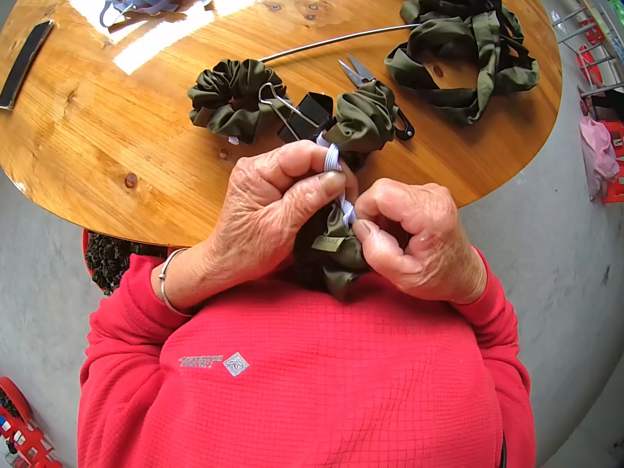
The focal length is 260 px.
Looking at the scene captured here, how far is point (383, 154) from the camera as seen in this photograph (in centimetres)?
23.8

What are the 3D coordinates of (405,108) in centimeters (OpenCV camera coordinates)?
(9.8, -12.7, 23.4)

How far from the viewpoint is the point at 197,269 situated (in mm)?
171

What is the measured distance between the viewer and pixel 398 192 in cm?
14.7

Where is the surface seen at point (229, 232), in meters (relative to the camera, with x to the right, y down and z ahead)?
(-0.049, -0.001, 0.152)

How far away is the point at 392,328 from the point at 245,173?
0.151m

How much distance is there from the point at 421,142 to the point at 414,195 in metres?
0.129

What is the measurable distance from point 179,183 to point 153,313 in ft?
0.394

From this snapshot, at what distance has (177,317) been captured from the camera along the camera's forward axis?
7.56 inches

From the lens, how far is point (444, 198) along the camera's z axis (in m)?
0.142

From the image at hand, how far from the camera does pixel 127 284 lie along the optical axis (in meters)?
0.192

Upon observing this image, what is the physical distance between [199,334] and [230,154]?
15.7 centimetres

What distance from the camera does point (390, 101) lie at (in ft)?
0.552

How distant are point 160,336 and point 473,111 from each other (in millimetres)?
388

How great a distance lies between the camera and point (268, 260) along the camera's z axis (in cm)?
15.5

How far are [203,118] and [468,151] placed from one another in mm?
270

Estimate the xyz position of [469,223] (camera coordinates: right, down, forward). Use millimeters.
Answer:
(707, -47, 1025)

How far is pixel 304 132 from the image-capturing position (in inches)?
8.17
